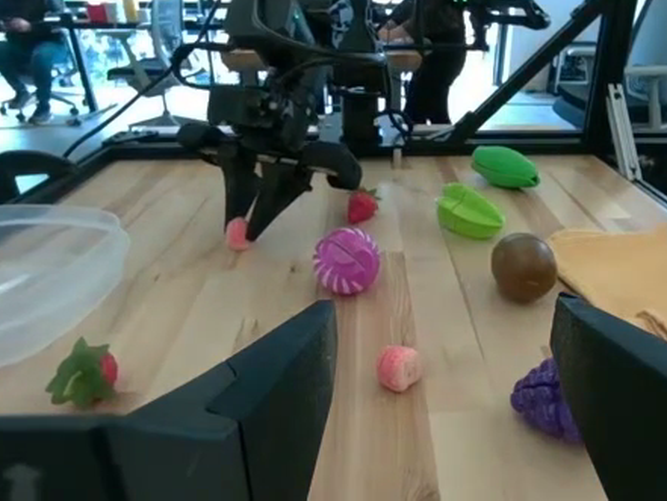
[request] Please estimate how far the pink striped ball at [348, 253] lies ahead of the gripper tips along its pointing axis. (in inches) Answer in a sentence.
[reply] Along the tool axis, the pink striped ball at [348, 253] sits beyond the tool tip by 10.5 inches.
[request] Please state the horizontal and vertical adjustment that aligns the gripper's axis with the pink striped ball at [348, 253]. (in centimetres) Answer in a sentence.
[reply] The alignment correction needed for the pink striped ball at [348, 253] in the gripper's own frame is 4.8 centimetres left and 9.3 centimetres down.
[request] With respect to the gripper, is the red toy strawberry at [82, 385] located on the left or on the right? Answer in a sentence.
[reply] Relative to the end effector, the red toy strawberry at [82, 385] falls on the left.
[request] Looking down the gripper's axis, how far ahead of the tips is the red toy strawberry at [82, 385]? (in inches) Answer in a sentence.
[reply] To be level with the red toy strawberry at [82, 385], the gripper must still advance 5.6 inches.
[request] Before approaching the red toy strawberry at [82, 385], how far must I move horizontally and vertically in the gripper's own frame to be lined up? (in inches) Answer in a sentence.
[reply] To center the red toy strawberry at [82, 385] on the tool axis, the gripper moves 7.7 inches left and 5.0 inches down.
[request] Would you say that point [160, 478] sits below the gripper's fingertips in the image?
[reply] Yes.
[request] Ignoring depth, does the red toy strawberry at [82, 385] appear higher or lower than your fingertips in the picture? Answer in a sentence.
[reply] The red toy strawberry at [82, 385] is lower in the picture.
